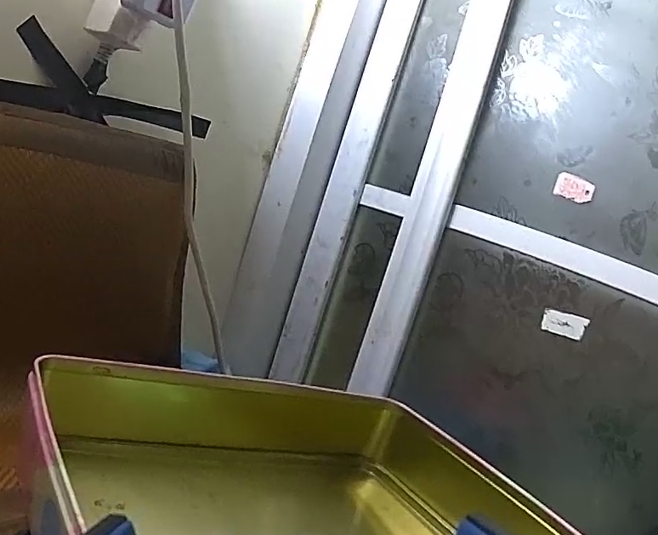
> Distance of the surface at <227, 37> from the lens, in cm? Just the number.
57.8
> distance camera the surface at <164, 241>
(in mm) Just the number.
544
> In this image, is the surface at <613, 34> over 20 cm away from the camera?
Yes
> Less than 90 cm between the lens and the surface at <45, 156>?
Yes
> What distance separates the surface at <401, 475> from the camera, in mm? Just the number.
495
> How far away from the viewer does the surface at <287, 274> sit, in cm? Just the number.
68.9
